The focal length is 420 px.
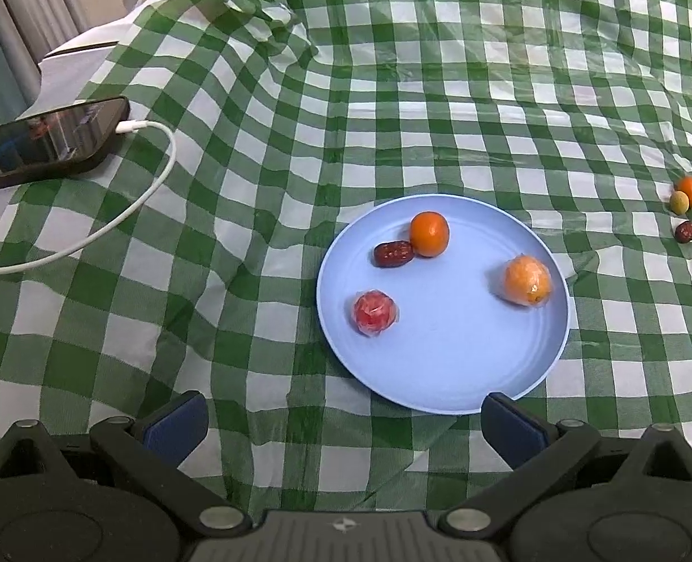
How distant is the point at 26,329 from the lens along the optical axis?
17.5 centimetres

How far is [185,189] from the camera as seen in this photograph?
0.302 metres

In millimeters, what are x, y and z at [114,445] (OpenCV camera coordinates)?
(-51, 36, 77)

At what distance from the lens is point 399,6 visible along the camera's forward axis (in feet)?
1.514

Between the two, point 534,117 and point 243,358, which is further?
point 534,117

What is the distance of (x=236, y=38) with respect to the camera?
39.0 cm

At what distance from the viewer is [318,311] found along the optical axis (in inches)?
11.86

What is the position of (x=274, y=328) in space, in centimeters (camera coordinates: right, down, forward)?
(-5.4, 3.6, 31.5)

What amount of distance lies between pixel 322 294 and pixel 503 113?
0.335 m

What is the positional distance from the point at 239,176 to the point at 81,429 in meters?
0.255

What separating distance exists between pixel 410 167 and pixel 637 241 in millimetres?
248

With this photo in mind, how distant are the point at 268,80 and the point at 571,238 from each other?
0.367m

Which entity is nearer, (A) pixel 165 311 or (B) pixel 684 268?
(A) pixel 165 311

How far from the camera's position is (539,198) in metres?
0.386

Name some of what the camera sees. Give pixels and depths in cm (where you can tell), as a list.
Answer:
- black phone [42,144]: 23.1 cm
- dark red date [394,254]: 33.9 cm
- wrapped orange fruit [527,280]: 30.0 cm
- white charging cable [77,248]
- light blue plate [450,369]: 29.5 cm
- wrapped red fruit [374,312]: 29.7 cm

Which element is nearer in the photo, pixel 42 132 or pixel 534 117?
pixel 42 132

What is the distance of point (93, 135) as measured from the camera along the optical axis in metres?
0.233

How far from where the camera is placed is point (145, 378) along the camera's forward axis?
0.689 feet
